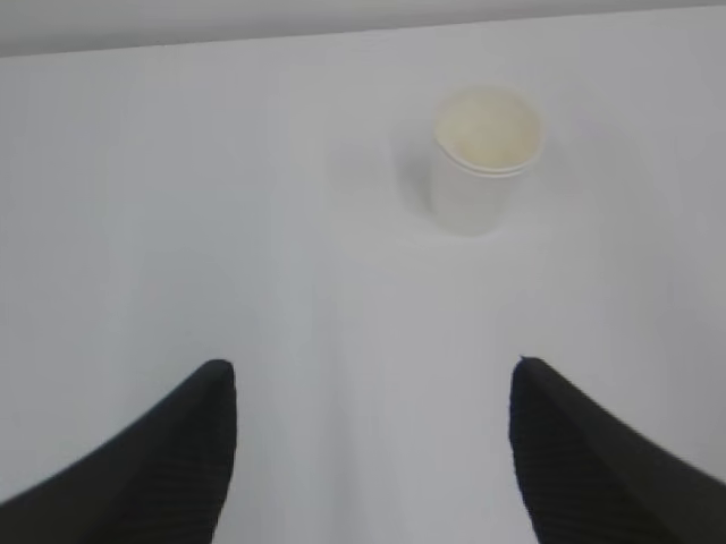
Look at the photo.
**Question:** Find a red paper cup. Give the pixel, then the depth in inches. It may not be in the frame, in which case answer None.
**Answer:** None

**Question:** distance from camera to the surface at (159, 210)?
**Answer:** About 16.2 in

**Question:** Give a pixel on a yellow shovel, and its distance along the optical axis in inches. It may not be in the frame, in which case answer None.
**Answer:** None

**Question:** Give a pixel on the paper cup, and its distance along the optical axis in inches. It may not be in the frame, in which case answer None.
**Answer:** (487, 160), 13.7 in

